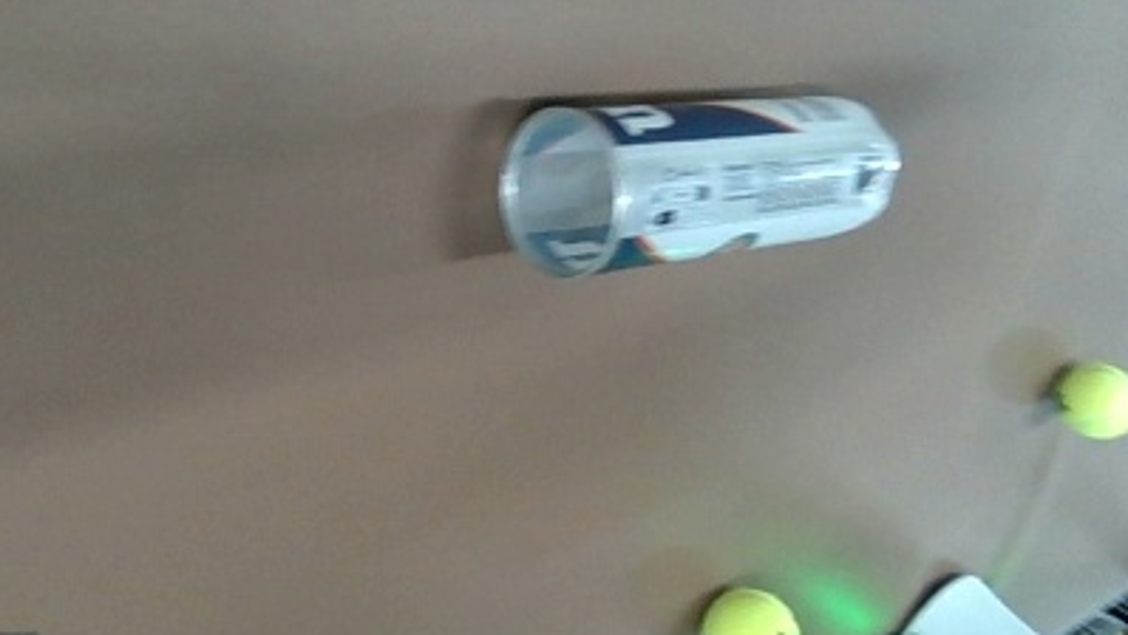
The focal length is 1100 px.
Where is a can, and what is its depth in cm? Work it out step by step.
Pixel: (639, 185)
Edge pixels: (697, 103), (702, 256)
Span in the image = sqrt((702 - 697)**2 + (256 - 103)**2) = 153 px
Real span ~ 7.0 cm
Distance from the camera = focal length * real span / span in the image = 1100 * 7.0 / 153 = 50.3 cm
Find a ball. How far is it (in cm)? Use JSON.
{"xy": [752, 619], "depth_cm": 76.7}
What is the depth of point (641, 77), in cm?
53.3
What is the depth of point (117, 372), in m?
0.432
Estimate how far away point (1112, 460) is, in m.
1.207
